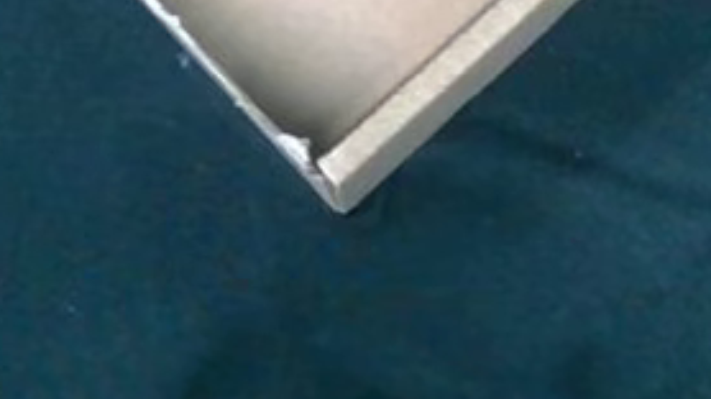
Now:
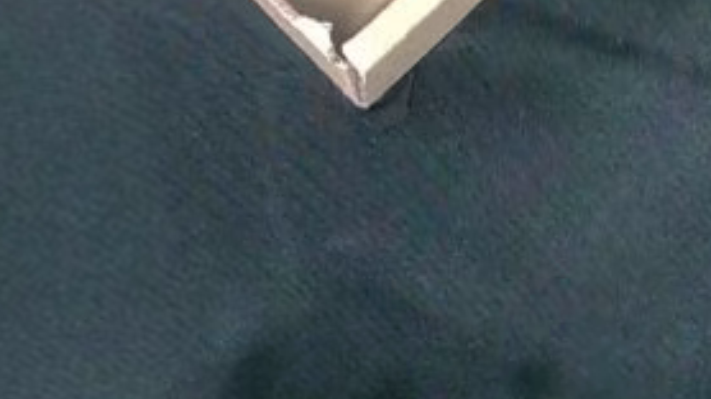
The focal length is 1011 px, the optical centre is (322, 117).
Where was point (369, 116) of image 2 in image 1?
[347, 221]
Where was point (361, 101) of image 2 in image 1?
[340, 207]
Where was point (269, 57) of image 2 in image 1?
[256, 166]
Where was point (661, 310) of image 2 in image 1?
out of view
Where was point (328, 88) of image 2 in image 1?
[309, 195]
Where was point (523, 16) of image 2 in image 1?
[487, 133]
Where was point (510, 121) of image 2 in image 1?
[476, 228]
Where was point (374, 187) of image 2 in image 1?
[351, 287]
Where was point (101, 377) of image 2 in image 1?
out of view
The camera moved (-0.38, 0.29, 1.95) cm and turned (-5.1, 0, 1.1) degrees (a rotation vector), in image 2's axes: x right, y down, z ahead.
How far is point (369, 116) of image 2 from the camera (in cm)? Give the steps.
Same point in image 1: (347, 221)
Lens distortion: small
Without the rotation = (347, 221) rotated by (5.1, 0, -1.1) degrees = (348, 130)
Shift in x = 348 − 369 = -21 px
Pixels from centre = 348 − 322 = 26 px
Depth = (focal length × move right − pixels from centre × move ahead) / shift = (1011 × (-0.38) − 26 × 1.95) / (-21) = (-384.18 − 50.7) / (-21) = -434.88 / (-21) = 20.7 cm
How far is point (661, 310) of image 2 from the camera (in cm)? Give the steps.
Same point in image 1: out of view, so can't triangulate
Estimated depth ≈ 19.5 cm
